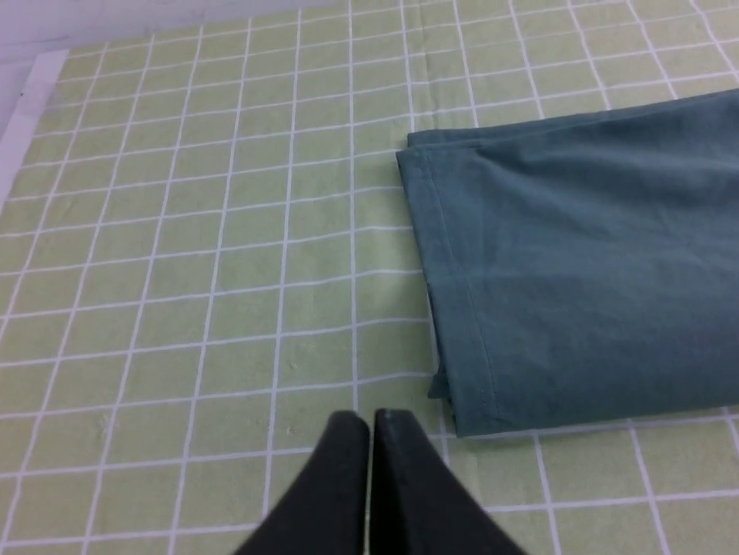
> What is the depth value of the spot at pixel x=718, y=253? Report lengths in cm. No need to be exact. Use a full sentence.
Looking through the camera, the spot at pixel x=718, y=253 is about 41 centimeters away.
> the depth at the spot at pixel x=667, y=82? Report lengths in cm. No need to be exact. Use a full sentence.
The spot at pixel x=667, y=82 lies at roughly 52 centimeters from the camera.
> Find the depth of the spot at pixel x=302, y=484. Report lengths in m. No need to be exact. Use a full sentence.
The camera sees the spot at pixel x=302, y=484 at a depth of 0.09 meters.
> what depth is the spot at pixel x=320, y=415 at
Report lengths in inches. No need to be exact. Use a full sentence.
Seen from the camera, the spot at pixel x=320, y=415 lies at a depth of 15 inches.
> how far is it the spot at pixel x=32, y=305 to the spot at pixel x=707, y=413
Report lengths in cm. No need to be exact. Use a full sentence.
A straight line from the spot at pixel x=32, y=305 to the spot at pixel x=707, y=413 would be 41 centimeters long.
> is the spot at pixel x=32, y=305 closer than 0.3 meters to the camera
No.
